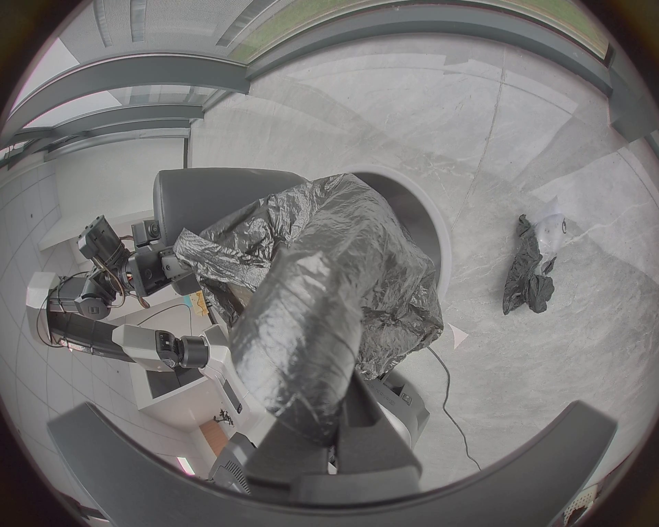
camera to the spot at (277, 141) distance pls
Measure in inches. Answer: 25.1in
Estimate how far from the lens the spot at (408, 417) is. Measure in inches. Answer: 11.2in
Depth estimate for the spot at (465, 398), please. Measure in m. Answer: 0.353m
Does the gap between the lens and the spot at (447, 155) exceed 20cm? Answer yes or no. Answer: yes
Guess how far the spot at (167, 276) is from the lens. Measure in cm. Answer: 17.4cm
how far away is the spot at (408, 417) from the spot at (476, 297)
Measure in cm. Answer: 30.0cm
